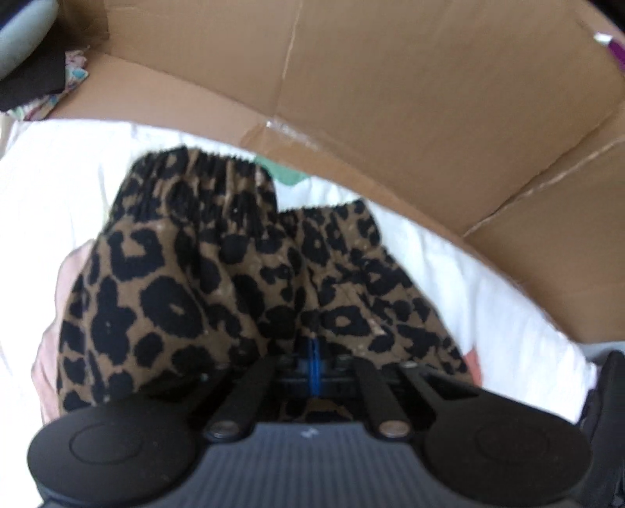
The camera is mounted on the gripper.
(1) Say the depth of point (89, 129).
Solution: About 17.3 cm
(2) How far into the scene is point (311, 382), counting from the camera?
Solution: About 9.8 cm
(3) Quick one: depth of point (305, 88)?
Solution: About 20.3 cm
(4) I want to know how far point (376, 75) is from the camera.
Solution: About 16.4 cm
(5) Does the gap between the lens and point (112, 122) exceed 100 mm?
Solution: Yep
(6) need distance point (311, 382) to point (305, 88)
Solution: About 21.9 cm
